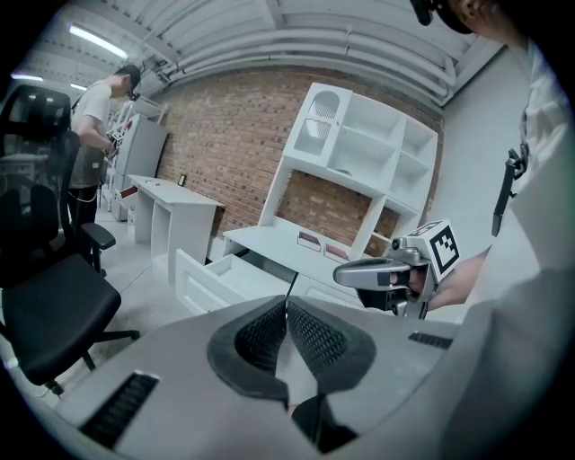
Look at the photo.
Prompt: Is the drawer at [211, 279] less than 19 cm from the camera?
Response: No.

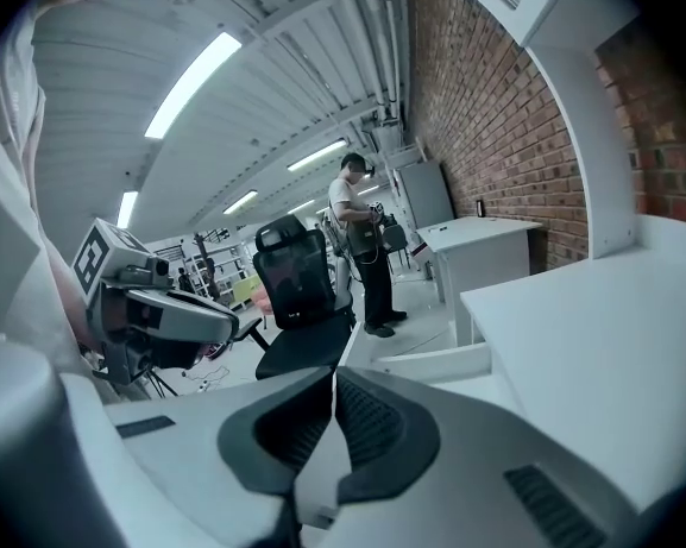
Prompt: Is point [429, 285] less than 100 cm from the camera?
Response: No.

